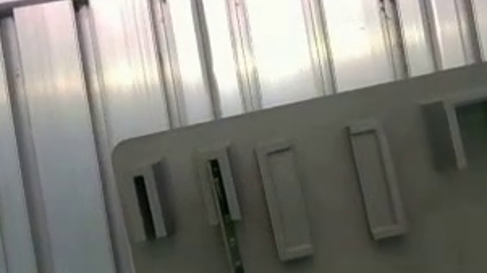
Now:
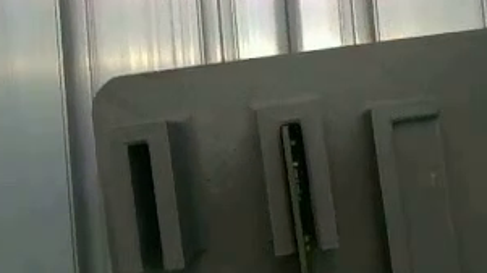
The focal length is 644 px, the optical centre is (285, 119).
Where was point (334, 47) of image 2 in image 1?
[236, 114]
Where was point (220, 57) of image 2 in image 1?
[177, 122]
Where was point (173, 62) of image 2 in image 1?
[152, 126]
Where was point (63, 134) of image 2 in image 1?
[96, 170]
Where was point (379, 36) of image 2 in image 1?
[261, 104]
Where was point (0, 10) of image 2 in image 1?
[56, 106]
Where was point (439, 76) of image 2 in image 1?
[291, 125]
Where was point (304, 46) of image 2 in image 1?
[222, 112]
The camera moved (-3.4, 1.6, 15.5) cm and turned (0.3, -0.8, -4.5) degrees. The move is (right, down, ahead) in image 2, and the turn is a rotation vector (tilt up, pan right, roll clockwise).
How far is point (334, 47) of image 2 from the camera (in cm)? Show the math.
In image 1: (236, 114)
Lens distortion: small
With the camera's turn undone = (236, 114) rotated by (-0.3, 0.8, 4.5) degrees = (245, 114)
Parallax in x = 245 - 334 = -89 px
Pixels from centre = 245 - 285 = -40 px
Depth = (focal length · move right - pixels from centre · move ahead) / parallax = (644 · (-3.4) - (-40) · 15.5) / (-89) = (-2189.6 - (-620)) / (-89) = -1569.6 / (-89) = 17.6 cm
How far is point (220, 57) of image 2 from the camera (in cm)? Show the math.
In image 1: (177, 122)
Lens distortion: small
With the camera's turn undone = (177, 122) rotated by (-0.3, 0.8, 4.5) degrees = (186, 117)
Parallax in y = 117 - 57 = 60 px
Pixels from centre = 117 - 119 = -2 px
Depth = (focal length · move down - pixels from centre · move ahead) / parallax = (644 · 1.6 - (-2) · 15.5) / 60 = (1030.4 - (-31)) / 60 = 1061.4 / 60 = 17.7 cm
